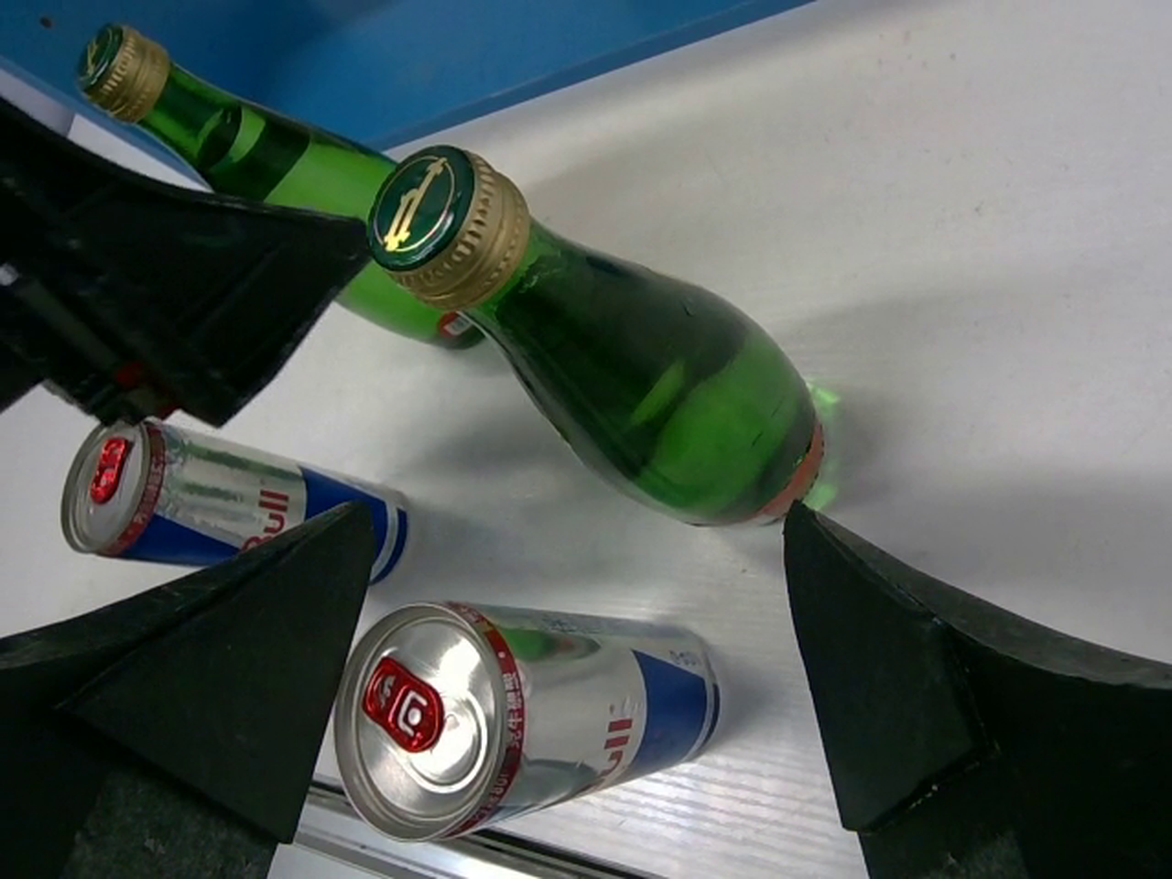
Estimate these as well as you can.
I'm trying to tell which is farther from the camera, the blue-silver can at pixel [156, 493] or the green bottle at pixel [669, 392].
blue-silver can
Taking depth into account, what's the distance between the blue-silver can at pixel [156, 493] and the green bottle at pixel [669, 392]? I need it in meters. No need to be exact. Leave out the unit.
0.19
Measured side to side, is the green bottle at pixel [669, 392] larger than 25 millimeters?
Yep.
